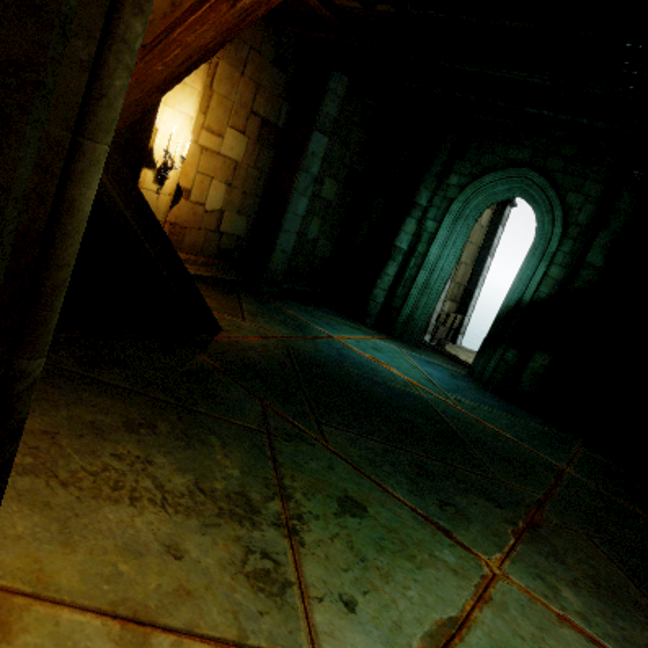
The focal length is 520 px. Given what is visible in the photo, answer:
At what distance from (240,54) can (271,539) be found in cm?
821

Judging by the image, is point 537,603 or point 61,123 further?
point 537,603

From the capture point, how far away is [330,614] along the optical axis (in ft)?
10.3

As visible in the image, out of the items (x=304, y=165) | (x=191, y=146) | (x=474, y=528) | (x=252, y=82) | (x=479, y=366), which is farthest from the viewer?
(x=479, y=366)

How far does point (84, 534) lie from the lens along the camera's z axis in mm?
2844

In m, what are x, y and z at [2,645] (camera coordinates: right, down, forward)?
(-1.36, 1.35, 2.10)

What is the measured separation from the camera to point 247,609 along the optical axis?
2.88m

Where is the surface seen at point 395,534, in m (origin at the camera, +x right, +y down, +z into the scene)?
(0.55, 1.68, 4.29)

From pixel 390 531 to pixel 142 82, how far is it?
158 inches

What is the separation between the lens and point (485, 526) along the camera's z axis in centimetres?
513

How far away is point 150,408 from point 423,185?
30.1 feet

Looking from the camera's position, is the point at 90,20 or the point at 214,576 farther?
the point at 214,576

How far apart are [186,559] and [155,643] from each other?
0.61m

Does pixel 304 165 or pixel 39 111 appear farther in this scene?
pixel 304 165

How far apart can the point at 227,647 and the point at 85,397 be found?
241 cm

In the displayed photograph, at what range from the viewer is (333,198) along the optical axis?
12882mm

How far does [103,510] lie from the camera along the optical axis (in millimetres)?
3088

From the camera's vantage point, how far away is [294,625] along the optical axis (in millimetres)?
2931

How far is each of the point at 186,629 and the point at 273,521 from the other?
1.20m

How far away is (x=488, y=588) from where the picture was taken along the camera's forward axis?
415 cm

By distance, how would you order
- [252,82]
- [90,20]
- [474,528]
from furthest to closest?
[252,82]
[474,528]
[90,20]

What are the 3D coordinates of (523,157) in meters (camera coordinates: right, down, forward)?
(4.00, -3.39, 11.03)

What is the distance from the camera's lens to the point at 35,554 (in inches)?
102
